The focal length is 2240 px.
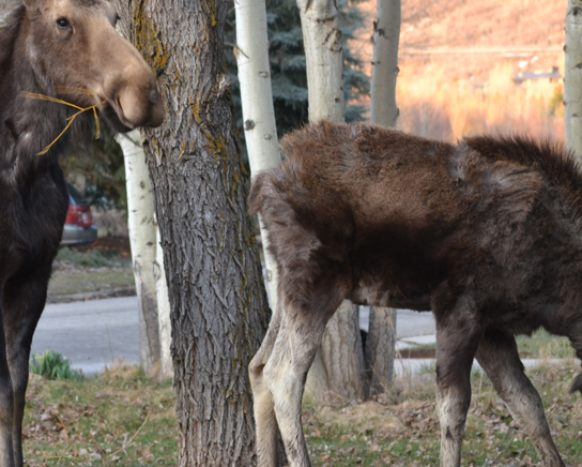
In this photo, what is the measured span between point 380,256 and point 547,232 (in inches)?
35.5

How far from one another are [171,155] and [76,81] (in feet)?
6.17

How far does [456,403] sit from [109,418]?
846 cm

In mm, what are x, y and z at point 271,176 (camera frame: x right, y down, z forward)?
(-108, -312, 12201)

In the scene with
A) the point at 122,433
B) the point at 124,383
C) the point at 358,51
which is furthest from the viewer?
the point at 358,51

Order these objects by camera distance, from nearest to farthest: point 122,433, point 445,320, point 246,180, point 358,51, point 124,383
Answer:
point 445,320
point 246,180
point 122,433
point 124,383
point 358,51

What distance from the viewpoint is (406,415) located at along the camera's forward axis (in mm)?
19119

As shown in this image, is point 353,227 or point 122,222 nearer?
point 353,227

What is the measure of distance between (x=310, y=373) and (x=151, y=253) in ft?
14.9

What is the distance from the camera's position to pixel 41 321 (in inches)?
1467

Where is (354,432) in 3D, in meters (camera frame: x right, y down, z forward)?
(0.51, 1.60, 18.18)

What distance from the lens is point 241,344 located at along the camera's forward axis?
1372cm

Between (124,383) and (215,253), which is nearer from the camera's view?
(215,253)

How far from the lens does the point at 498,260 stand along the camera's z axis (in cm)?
1155

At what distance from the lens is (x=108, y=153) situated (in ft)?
180

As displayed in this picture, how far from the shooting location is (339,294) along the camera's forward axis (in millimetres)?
11810

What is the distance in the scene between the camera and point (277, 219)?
12.0 meters

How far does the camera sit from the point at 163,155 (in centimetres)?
1351

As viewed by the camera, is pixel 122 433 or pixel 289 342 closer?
pixel 289 342

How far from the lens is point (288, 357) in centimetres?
1182

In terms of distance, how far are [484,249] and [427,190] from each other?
44 cm

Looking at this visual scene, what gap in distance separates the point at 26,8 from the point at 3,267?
150 centimetres

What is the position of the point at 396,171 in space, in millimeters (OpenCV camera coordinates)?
(554, -324, 11805)
